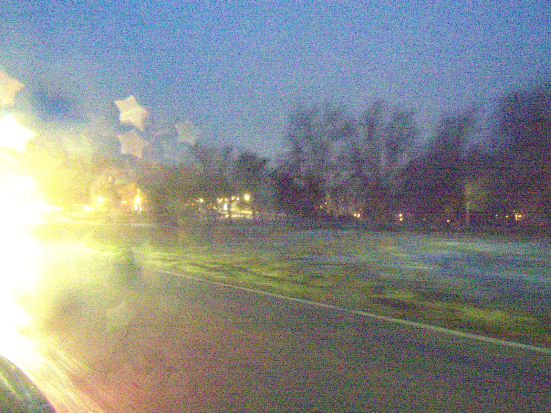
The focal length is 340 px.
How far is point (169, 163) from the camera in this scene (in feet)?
180

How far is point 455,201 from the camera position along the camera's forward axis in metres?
24.9

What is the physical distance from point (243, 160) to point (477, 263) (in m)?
30.8

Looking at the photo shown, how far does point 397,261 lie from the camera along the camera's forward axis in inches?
324

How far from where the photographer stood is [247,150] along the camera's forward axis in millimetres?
35381

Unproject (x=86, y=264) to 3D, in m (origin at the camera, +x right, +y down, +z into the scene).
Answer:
(-5.63, 1.68, 10.50)

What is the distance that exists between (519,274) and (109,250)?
14.1m

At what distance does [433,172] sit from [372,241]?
60.1ft

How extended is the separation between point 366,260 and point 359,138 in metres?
22.1

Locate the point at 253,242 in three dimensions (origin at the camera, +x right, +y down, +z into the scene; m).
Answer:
(-0.89, 1.46, 14.44)

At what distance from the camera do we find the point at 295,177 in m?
28.3

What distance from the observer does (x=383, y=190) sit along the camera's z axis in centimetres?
2687

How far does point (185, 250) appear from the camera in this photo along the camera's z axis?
475 inches

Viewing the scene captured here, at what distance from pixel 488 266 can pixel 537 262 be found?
1.25 meters

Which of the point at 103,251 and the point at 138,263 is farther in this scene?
the point at 103,251

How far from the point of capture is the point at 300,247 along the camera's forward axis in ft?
38.8

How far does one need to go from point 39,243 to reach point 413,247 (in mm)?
18636

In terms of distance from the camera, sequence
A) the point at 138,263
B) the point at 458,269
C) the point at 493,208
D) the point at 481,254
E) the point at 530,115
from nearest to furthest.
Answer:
the point at 458,269 → the point at 481,254 → the point at 138,263 → the point at 530,115 → the point at 493,208

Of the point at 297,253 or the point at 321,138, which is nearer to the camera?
the point at 297,253

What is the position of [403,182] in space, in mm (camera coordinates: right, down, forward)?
(10144, -1838, 26679)

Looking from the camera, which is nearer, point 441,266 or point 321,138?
point 441,266

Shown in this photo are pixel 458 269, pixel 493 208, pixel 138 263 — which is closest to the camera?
pixel 458 269

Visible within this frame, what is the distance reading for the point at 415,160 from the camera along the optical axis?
85.2ft
